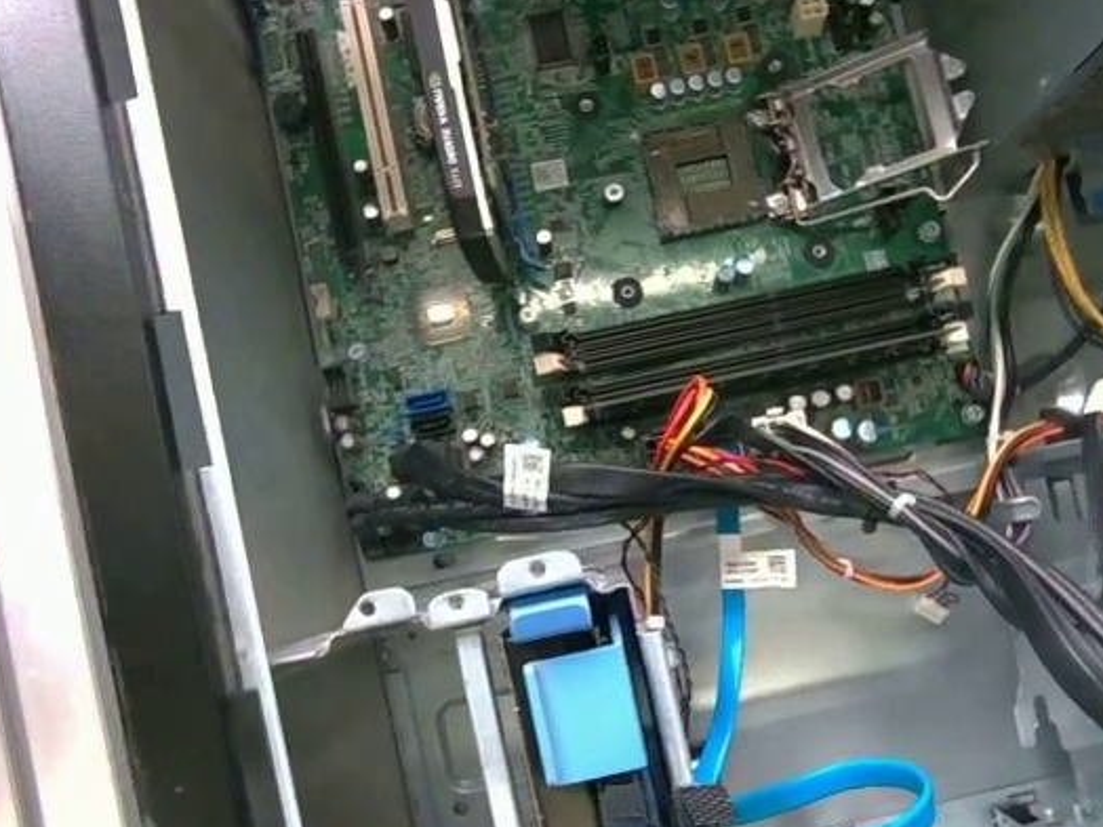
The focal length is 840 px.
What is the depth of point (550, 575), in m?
0.172
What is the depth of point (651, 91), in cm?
31.5
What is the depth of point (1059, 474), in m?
0.278
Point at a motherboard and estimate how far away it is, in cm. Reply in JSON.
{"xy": [573, 203], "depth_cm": 31.9}
